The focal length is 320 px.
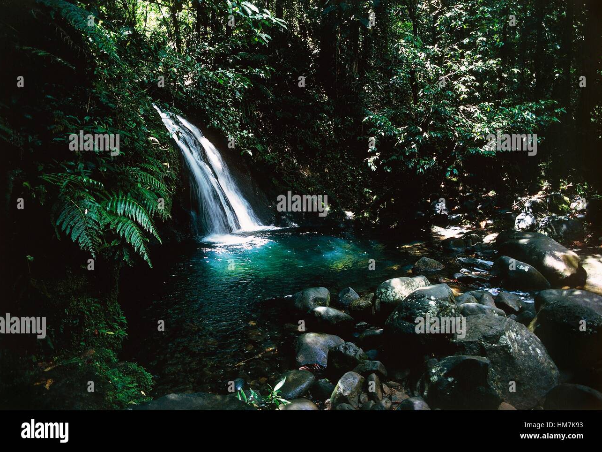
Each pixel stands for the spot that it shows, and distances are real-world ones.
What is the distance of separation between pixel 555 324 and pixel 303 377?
3467 mm

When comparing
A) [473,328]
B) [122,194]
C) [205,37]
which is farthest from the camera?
[205,37]

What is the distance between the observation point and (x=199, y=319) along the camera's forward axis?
559 cm

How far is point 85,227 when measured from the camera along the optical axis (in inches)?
117

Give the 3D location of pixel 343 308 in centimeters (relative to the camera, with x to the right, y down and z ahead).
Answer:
(84, 162, 640)

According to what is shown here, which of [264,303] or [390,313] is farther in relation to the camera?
[264,303]

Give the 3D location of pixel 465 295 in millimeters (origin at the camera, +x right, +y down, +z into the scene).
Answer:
(3052, 1284, 6016)

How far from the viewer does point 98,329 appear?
3.69 m

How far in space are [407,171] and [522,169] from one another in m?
4.64

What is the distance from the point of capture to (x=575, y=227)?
953 centimetres

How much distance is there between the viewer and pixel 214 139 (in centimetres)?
1186

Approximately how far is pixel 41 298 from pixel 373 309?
15.8ft

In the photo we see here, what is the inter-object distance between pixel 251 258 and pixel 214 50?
231 inches

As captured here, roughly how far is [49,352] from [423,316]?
174 inches

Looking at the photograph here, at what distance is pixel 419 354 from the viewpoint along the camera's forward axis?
4.48 m

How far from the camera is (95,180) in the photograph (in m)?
3.57

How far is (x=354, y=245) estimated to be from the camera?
10.5 metres

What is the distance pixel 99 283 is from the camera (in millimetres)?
3735

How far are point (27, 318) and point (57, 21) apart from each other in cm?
333

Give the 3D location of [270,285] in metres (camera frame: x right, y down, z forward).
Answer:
(-0.67, 1.30, 7.12)

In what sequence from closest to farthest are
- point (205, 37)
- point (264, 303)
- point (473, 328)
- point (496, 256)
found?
point (473, 328) → point (264, 303) → point (496, 256) → point (205, 37)

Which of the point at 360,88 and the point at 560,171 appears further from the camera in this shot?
the point at 360,88

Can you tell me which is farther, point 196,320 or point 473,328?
point 196,320
